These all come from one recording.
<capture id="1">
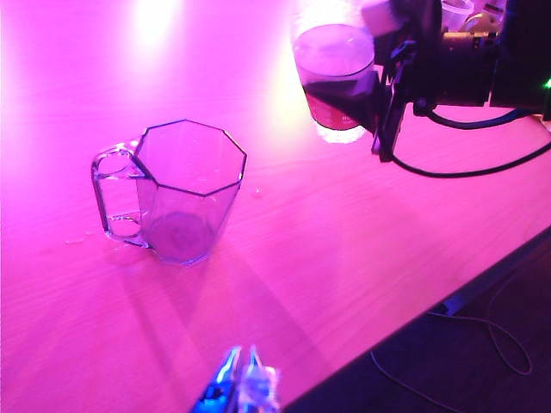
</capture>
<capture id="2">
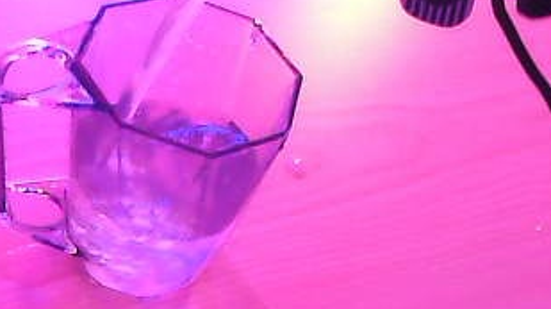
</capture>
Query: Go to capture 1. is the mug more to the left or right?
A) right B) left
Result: B) left
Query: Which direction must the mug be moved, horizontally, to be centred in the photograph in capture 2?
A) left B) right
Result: B) right
